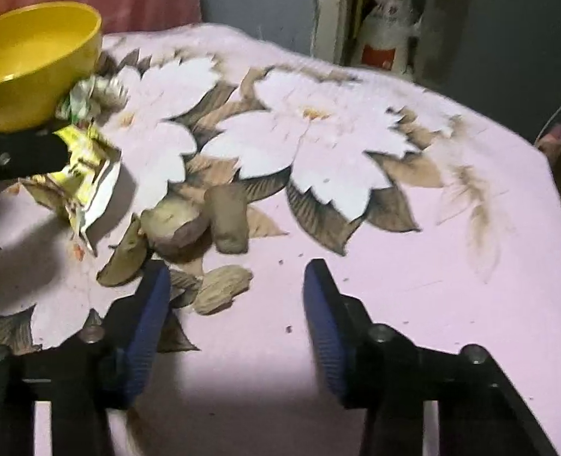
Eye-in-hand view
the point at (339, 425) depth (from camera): 10.0 cm
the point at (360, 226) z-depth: 14.9 cm
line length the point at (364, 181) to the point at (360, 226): 2.4 cm
